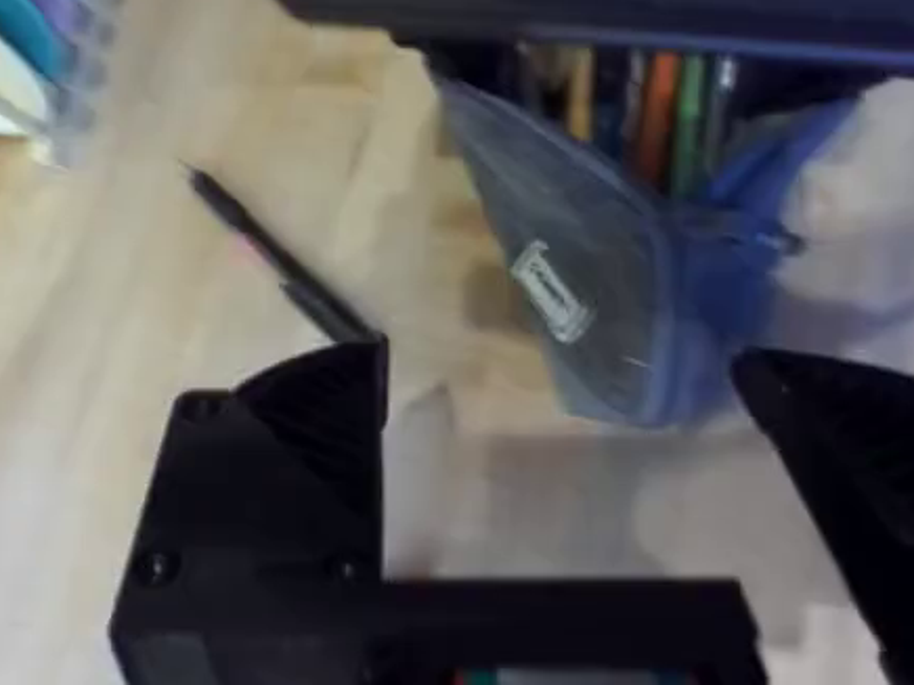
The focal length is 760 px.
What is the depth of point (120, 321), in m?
0.385
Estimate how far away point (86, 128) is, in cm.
42.0
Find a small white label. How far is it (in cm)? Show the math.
Position in the image: (560, 308)
Opposite edges: (522, 252), (581, 336)
Size in the image = √((581 − 522)² + (336 − 252)²) = 103 px
Physical size ≈ 4.1 cm
Distance = focal length × physical size ÷ size in the image = 760 × 4.1 ÷ 103 = 30.3 cm
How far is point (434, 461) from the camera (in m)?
0.333
